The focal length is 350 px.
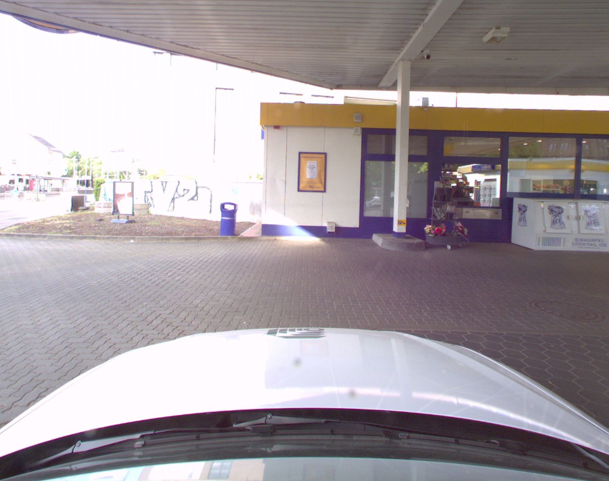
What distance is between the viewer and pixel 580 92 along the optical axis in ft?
34.2

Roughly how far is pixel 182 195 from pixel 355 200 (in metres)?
10.3

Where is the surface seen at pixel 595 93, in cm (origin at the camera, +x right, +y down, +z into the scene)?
(876, -439, 1046)

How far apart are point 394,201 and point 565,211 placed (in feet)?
13.0

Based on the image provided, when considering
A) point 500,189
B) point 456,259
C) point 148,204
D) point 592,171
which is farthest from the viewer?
point 148,204

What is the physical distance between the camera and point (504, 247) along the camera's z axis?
8780 mm

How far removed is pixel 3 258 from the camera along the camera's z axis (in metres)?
7.61

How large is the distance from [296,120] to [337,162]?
5.07 feet

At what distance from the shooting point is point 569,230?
849 centimetres

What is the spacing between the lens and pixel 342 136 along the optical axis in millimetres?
9115

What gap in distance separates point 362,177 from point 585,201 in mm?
5217

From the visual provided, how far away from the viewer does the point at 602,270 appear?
22.8 feet

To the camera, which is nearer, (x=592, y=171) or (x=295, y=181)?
(x=295, y=181)

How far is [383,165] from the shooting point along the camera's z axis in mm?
9302

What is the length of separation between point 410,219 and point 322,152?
2900 millimetres

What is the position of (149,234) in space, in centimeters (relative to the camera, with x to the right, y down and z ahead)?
(-445, -18, 991)

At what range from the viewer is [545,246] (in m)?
8.59

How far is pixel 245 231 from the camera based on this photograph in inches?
418

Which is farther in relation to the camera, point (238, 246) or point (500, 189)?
point (500, 189)

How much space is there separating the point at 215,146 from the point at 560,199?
3541 cm

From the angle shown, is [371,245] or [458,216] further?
[458,216]

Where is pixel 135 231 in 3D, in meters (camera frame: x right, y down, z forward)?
(-5.08, -0.27, 10.39)

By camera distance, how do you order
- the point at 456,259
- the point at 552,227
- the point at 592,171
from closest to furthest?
the point at 456,259
the point at 552,227
the point at 592,171
